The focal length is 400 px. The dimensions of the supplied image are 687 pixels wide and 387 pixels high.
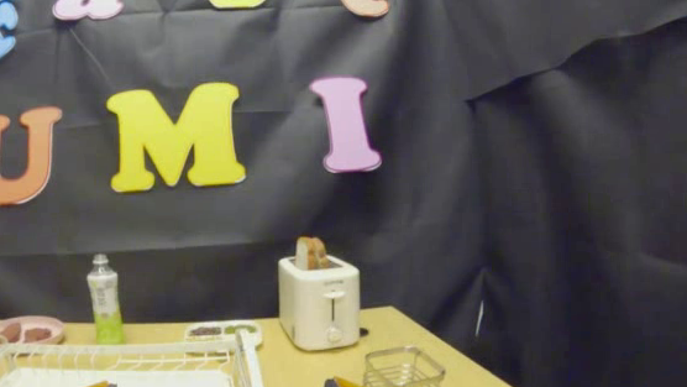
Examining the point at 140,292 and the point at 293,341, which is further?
the point at 140,292

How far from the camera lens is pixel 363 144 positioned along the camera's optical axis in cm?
113.4

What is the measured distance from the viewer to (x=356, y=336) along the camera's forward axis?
72.5cm

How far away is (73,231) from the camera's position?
852 millimetres

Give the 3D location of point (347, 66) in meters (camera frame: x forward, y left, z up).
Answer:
(1.151, -0.034, 0.437)

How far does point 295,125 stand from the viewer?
1082mm

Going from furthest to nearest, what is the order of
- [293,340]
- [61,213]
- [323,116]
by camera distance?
[323,116], [61,213], [293,340]

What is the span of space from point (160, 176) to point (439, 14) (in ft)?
3.685

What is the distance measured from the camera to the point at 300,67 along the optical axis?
43.59 inches

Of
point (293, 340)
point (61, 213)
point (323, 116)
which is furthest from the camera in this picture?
point (323, 116)

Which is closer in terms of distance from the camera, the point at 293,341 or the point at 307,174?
the point at 293,341

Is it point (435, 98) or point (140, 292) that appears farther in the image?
point (435, 98)

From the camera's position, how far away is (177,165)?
3.186ft

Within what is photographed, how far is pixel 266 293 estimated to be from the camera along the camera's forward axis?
1.011 metres

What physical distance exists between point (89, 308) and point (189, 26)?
0.966 m

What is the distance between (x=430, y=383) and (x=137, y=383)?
0.425 metres

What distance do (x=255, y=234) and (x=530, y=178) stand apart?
769 millimetres

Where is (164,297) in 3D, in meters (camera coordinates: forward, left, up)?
(0.921, 0.453, -0.308)

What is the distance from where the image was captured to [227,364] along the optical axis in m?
0.578

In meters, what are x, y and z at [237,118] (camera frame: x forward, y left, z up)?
(1.037, 0.276, 0.238)

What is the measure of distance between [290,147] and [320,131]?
0.101 metres

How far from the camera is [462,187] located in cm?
120.7

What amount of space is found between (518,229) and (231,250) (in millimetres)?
798
